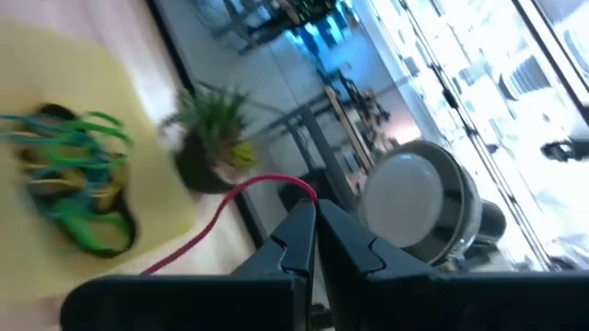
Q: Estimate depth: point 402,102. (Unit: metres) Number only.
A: 3.55
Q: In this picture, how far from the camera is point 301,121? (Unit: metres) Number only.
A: 3.21
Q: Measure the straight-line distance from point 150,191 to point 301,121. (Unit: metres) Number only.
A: 2.98
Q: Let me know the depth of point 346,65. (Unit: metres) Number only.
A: 3.68
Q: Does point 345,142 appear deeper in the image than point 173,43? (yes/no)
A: yes
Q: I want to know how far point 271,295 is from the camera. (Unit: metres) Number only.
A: 0.03
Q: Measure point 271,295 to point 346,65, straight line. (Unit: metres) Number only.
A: 3.90
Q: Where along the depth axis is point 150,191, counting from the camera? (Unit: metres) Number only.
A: 0.28
